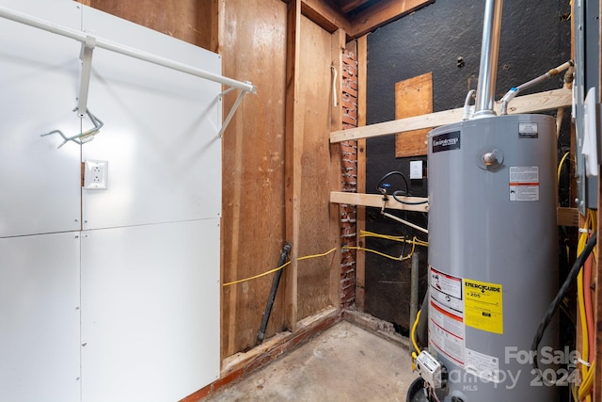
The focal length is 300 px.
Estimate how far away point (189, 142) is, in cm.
143.5
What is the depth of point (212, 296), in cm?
152.5
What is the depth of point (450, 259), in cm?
113.3
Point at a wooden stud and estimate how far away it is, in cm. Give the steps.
Location: (337, 159)
Edge pixels: (335, 306), (339, 29)
Apparent size = √((339 - 335)² + (306 - 29)²) = 277 px
Physical size ≈ 206.1 cm
Distance = focal length × physical size / apparent size = 300 × 206.1 / 277 = 223.2 cm
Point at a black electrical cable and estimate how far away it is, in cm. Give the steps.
Location: (562, 296)
Edge pixels: (532, 365), (594, 233)
Apparent size = √((594 - 532)² + (365 - 233)²) = 146 px
Physical size ≈ 46.0 cm
Distance = focal length × physical size / apparent size = 300 × 46.0 / 146 = 94.5 cm
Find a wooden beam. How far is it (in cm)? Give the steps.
Location: (361, 170)
Edge pixels: (359, 310), (361, 37)
Apparent size = √((361 - 359)² + (310 - 37)²) = 273 px
Physical size ≈ 206.5 cm
Distance = focal length × physical size / apparent size = 300 × 206.5 / 273 = 226.9 cm
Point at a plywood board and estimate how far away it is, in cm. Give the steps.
Location: (313, 166)
Edge pixels: (313, 313), (316, 24)
Apparent size = √((316 - 313)² + (313 - 24)²) = 289 px
Physical size ≈ 205.6 cm
Distance = focal length × physical size / apparent size = 300 × 205.6 / 289 = 213.4 cm
